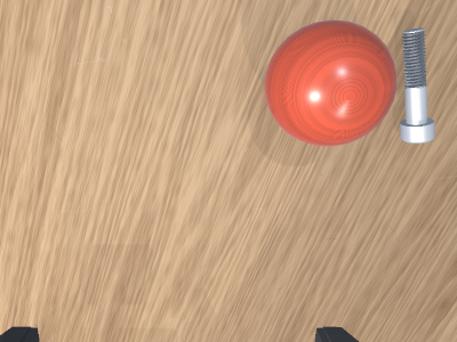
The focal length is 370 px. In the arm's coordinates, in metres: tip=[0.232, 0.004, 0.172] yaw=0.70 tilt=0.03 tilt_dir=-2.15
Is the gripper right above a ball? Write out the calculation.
Ball: at (330, 83)
Where the gripper would land: (196, 127)
Gap right in the picture: about 0.063 m
Gap up in the picture: about 0.040 m
Picture right, in the arm's axes = (cos(yaw), sin(yaw)) = (cos(0.70), sin(0.70)) = (0.765, 0.644)
Picture up, in the arm's axes = (-sin(yaw), cos(yaw)) = (-0.644, 0.765)
Move = gap right * picture right + gap up * picture up = 0.063 * (0.765, 0.644) + 0.040 * (-0.644, 0.765) = (0.022, 0.071) m
Goal = tip + move = (0.232, 0.004) + (0.022, 0.071) = (0.254, 0.075) m
Length of the move = sqrt(0.022^2 + 0.071^2) = 0.074 m
Lined up (within 0.02 m)? 0.074 >= 0.02, so no
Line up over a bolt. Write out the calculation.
Bolt: at (416, 90)
Where the gripper would land: (196, 127)
Gap right in the picture: about 0.130 m
Gap up in the picture: about 0.028 m
Picture right, in the arm's axes = (cos(yaw), sin(yaw)) = (cos(0.70), sin(0.70)) = (0.765, 0.644)
Picture up, in the arm's axes = (-sin(yaw), cos(yaw)) = (-0.644, 0.765)
Move = gap right * picture right + gap up * picture up = 0.130 * (0.765, 0.644) + 0.028 * (-0.644, 0.765) = (0.081, 0.105) m
Goal = tip + move = (0.232, 0.004) + (0.081, 0.105) = (0.313, 0.109) m
Length of the move = sqrt(0.081^2 + 0.105^2) = 0.133 m
Lined up already (within 0.02 m)? 0.133 >= 0.02, so no
